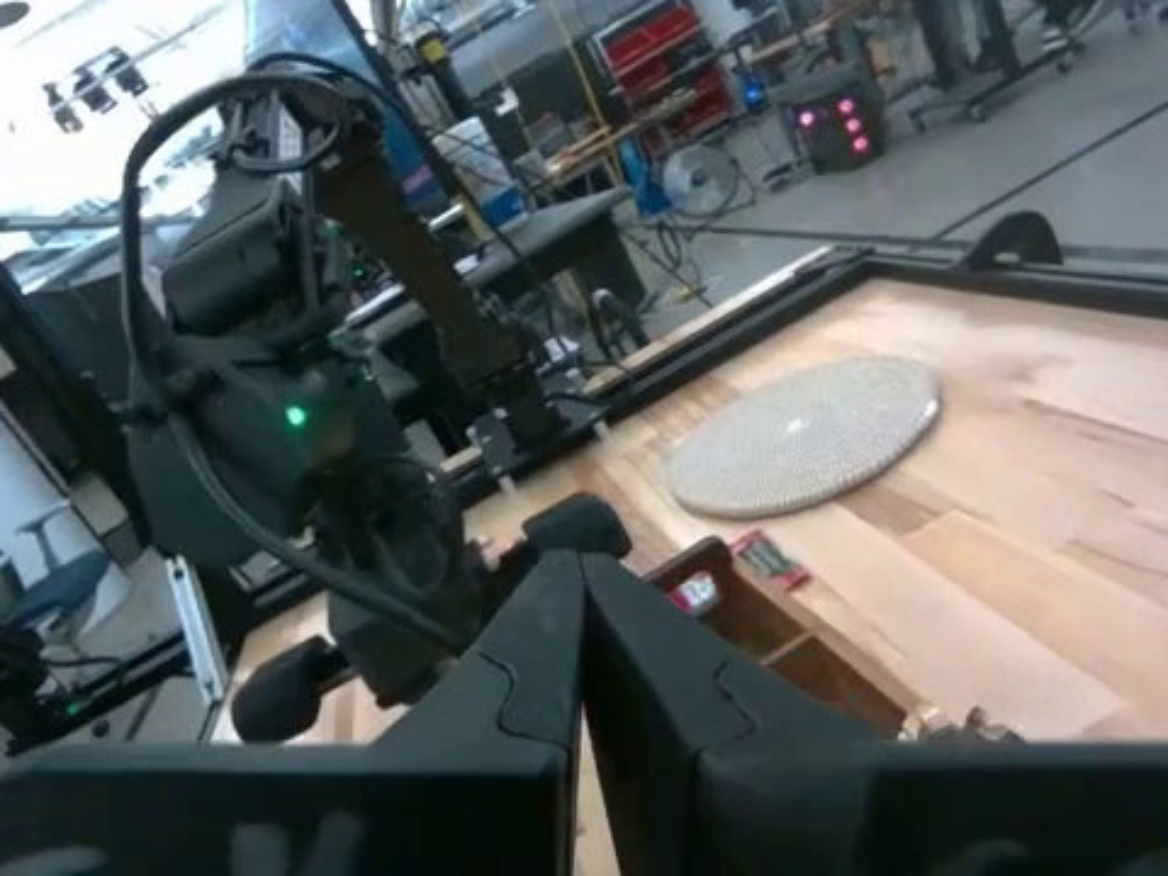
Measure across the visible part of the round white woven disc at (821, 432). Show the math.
Actual size ~ 19.1 cm
Edge pixels: (671, 483), (939, 393)
Size in the image = sqrt((939 - 671)**2 + (483 - 393)**2) = 283 px
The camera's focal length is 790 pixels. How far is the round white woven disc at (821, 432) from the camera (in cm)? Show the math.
Depth = focal length * actual size / size in the image = 790 * 19.1 / 283 = 53.3 cm
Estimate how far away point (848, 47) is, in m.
4.223
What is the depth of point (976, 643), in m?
0.346
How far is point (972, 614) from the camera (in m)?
0.360
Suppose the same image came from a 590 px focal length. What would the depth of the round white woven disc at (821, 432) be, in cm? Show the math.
Depth = focal length * actual size / size in the image = 590 * 19.1 / 283 = 39.8 cm
